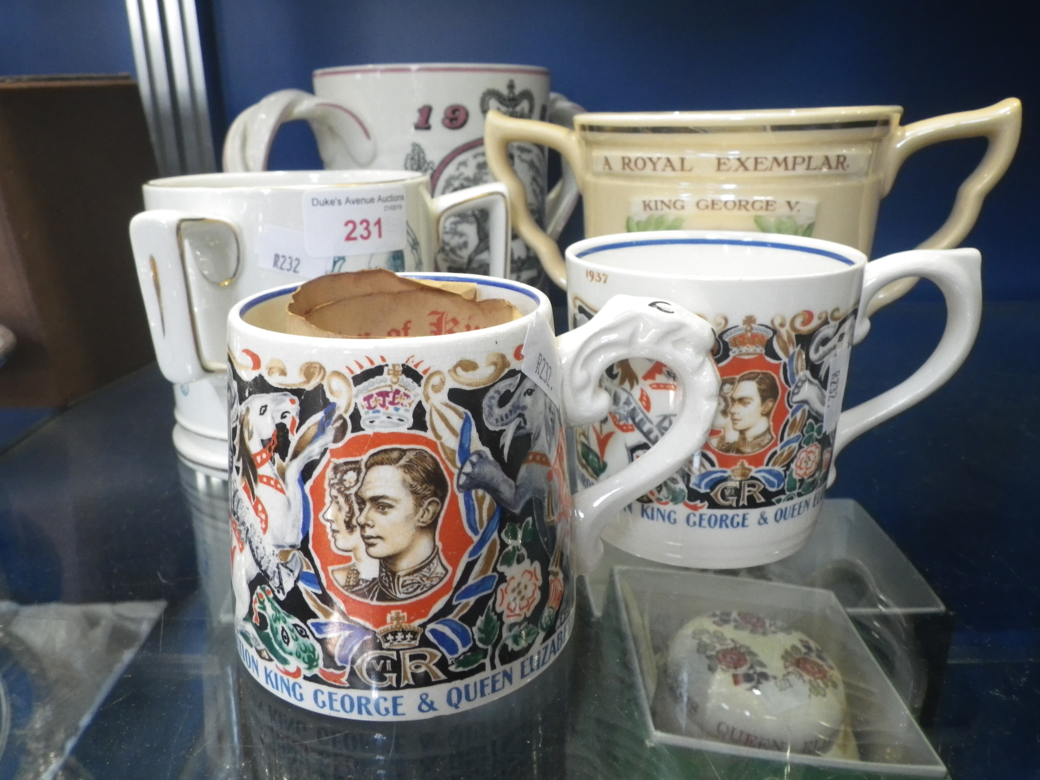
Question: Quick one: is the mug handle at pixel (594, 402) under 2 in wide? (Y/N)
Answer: Y

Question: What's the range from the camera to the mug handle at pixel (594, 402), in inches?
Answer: 12.7 in

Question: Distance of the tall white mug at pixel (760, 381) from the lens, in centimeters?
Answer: 34.2 cm

